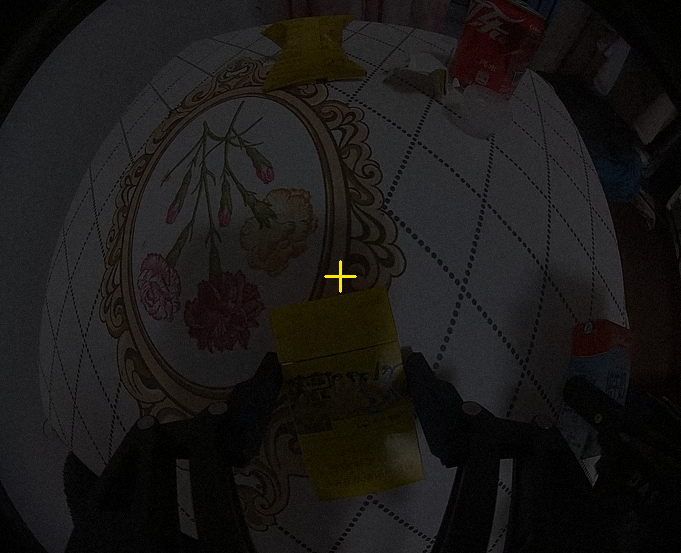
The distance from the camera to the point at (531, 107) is twenty-two centimetres.
